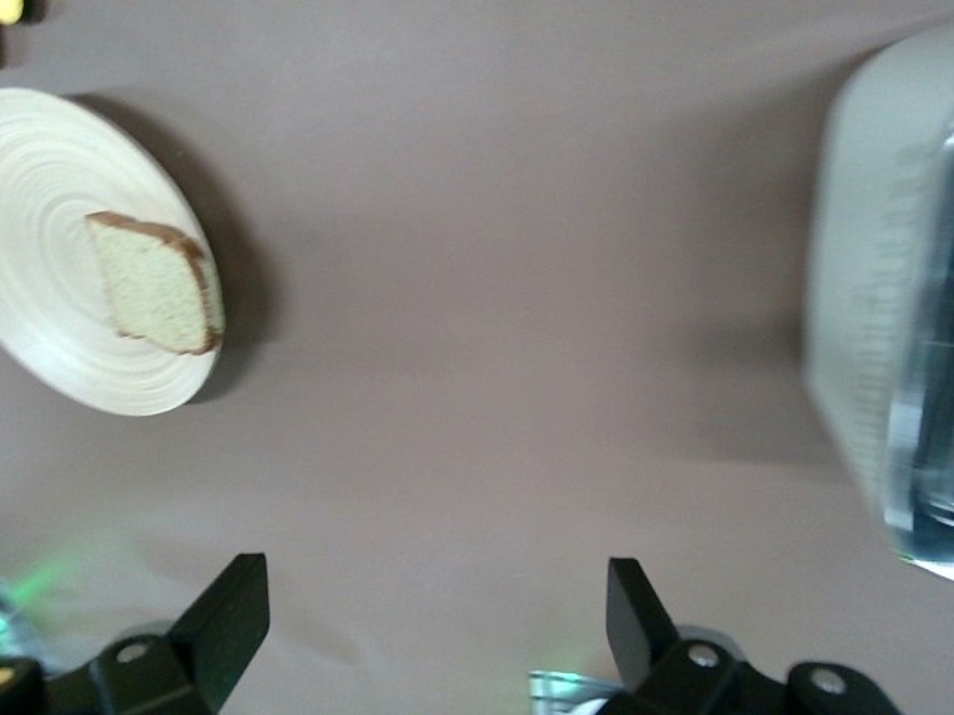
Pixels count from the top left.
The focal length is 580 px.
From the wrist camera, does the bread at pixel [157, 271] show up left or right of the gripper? Left
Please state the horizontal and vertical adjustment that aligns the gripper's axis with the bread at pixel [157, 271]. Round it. Left: 0.25 meters and up: 0.10 meters
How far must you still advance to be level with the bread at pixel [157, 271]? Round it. 0.32 meters
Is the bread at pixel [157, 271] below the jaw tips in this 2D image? No
